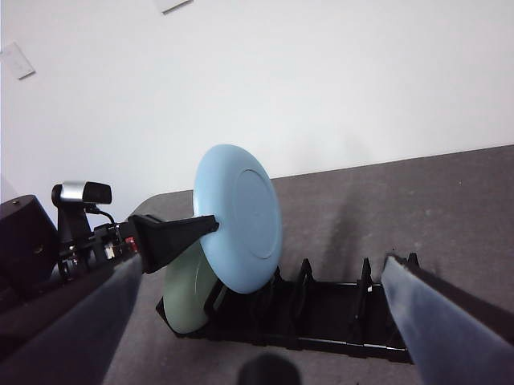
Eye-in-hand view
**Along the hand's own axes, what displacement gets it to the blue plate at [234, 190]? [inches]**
left by 1.3 / down by 3.3 / forward by 11.5

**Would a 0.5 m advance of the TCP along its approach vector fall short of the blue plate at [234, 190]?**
No

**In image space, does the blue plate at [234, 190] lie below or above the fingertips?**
Above

